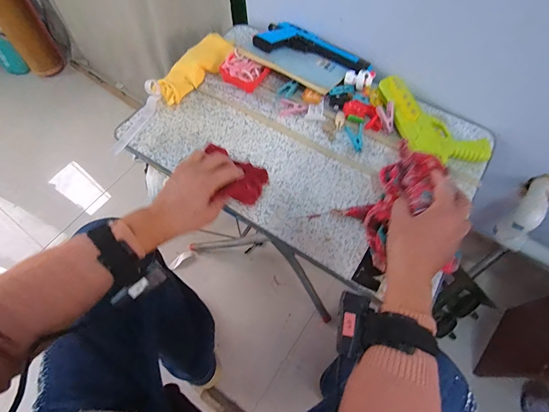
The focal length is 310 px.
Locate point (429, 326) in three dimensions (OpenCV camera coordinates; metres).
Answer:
(0.160, 0.124, 0.319)

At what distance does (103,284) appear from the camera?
1.177 ft

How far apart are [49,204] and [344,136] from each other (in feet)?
5.756

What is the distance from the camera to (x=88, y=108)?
58.20 inches

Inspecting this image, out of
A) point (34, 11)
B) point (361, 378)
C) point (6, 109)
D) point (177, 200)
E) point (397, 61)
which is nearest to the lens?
point (361, 378)

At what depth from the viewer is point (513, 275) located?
0.797m

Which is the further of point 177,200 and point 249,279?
point 249,279

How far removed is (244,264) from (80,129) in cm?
124.2

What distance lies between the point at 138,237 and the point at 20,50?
1.440 metres

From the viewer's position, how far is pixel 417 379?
0.960ft

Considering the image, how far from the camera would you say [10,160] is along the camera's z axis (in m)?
1.511

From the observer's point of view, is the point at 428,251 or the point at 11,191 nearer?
the point at 428,251

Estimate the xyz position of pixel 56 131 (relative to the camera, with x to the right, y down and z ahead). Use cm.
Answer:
(-106.8, -36.2, 150.4)

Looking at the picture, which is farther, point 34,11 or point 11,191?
point 11,191

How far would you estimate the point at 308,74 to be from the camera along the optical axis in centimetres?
59.5

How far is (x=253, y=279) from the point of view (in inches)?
34.94

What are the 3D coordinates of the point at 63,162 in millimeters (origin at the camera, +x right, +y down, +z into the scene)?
(-1091, -224, 1590)

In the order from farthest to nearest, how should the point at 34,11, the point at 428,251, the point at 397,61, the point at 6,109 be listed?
the point at 6,109
the point at 34,11
the point at 397,61
the point at 428,251

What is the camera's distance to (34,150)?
153.5cm

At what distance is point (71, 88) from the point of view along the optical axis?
138.8 cm

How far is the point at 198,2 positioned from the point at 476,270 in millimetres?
926

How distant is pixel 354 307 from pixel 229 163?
26.3 cm
